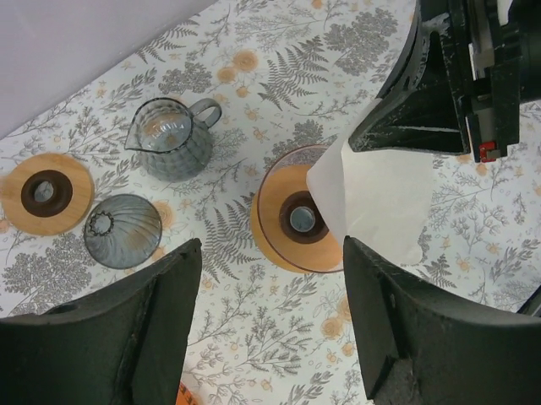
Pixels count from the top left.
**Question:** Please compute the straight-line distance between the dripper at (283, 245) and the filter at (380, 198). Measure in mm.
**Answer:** 140 mm

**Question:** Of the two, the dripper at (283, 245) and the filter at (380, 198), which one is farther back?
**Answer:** The dripper

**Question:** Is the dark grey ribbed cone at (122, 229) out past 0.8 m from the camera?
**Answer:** No

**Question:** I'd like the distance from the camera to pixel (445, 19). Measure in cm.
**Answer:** 14.1 cm

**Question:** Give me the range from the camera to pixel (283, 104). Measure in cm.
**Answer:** 53.9 cm

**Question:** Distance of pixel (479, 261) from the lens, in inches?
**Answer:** 20.4 in

